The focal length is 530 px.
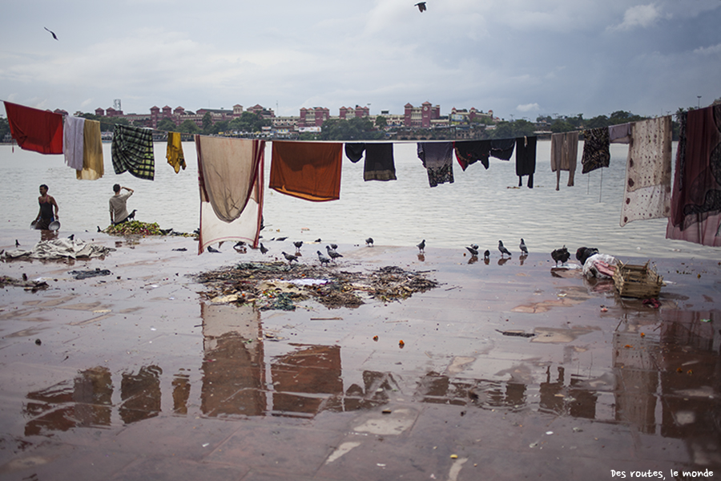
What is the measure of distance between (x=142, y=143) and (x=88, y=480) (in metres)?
7.49

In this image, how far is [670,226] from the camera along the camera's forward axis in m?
7.42

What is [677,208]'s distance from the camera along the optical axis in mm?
7246

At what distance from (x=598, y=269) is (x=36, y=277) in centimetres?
1027

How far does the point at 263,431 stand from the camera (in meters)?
4.30

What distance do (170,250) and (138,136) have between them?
12.0ft

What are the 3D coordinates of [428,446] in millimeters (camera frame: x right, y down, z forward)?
(516, 1565, 4070)

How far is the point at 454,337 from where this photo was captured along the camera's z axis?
6.61m

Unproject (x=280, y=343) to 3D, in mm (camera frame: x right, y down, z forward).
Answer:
(-965, 1246, 6469)

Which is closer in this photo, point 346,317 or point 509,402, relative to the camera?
point 509,402

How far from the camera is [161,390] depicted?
5074 millimetres

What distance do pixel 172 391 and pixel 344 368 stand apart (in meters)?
1.72

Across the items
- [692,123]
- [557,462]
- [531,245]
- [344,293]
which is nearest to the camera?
[557,462]

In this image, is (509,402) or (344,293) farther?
(344,293)

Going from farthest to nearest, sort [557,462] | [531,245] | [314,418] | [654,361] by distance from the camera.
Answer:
[531,245] → [654,361] → [314,418] → [557,462]

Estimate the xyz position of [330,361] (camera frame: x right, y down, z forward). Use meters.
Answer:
(-0.33, 1.33, 5.84)

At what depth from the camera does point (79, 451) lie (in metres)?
3.98

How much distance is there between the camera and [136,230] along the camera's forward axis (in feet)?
51.2

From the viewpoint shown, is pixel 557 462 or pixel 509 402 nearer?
pixel 557 462

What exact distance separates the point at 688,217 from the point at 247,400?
243 inches

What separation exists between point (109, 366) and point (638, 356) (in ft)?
18.8

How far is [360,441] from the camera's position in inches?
163

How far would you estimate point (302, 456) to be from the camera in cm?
394
